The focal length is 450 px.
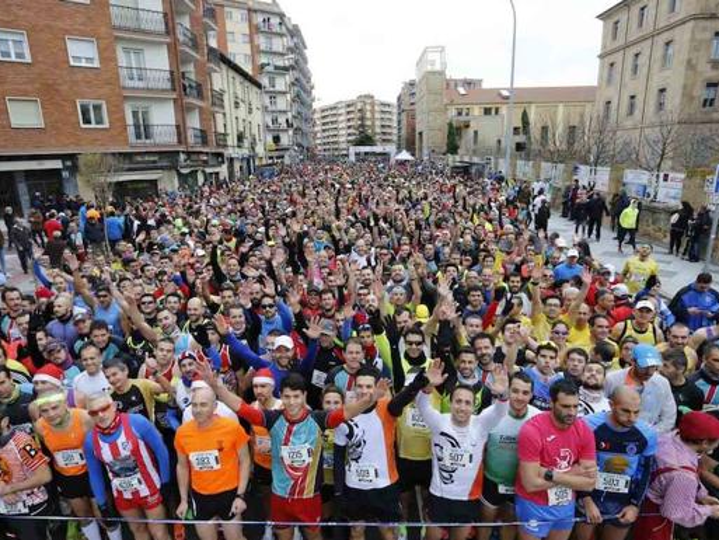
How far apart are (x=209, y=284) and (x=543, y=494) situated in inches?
253

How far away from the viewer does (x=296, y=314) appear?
6100mm

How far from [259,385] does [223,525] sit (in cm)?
114

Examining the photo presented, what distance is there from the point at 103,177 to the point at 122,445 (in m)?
16.5

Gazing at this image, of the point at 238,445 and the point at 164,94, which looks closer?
the point at 238,445

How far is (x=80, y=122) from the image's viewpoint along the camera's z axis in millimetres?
22025

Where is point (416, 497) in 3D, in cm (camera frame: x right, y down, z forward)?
(60, 236, 466)

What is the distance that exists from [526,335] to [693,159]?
91.0 feet

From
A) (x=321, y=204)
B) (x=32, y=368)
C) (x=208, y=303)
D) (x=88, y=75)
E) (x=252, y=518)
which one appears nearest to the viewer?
(x=252, y=518)

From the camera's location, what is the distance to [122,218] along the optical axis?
15.3 meters

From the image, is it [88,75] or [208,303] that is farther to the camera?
[88,75]

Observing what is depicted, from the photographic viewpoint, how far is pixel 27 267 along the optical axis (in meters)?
14.5

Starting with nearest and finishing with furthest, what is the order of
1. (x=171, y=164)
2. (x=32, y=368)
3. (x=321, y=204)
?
(x=32, y=368)
(x=321, y=204)
(x=171, y=164)

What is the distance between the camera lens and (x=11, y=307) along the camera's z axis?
621 centimetres

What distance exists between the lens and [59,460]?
3713 mm

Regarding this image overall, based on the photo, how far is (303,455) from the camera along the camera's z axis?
11.7 feet

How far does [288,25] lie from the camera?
70.0 metres

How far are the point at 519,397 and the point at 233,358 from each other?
10.2 feet

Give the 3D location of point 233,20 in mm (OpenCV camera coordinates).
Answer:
(-16224, -32079, 57475)

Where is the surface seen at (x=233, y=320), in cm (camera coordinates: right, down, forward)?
(-153, 61, 543)

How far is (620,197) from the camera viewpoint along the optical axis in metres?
16.4

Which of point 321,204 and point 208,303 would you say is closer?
point 208,303

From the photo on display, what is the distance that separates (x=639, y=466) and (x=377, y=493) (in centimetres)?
199
